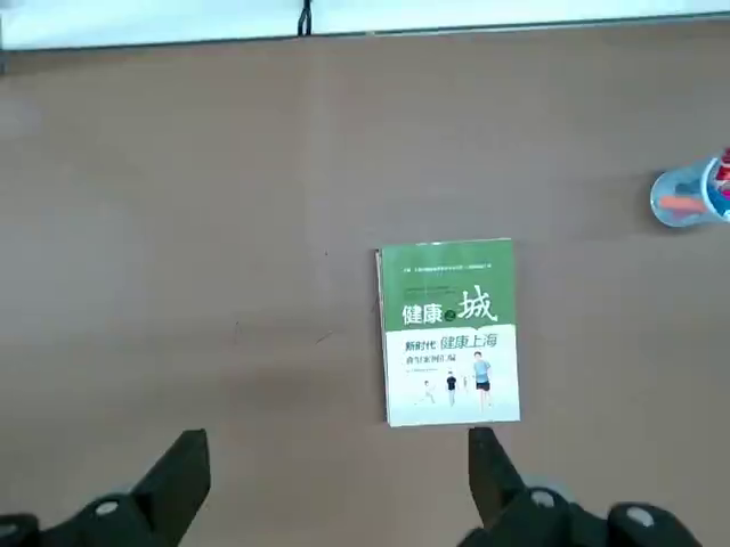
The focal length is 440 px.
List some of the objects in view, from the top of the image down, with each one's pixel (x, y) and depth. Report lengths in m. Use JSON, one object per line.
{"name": "clear blue plastic cup", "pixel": [687, 196], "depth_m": 0.575}
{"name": "orange marker", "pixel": [680, 204], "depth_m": 0.587}
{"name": "green and white book", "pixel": [447, 309], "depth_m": 0.582}

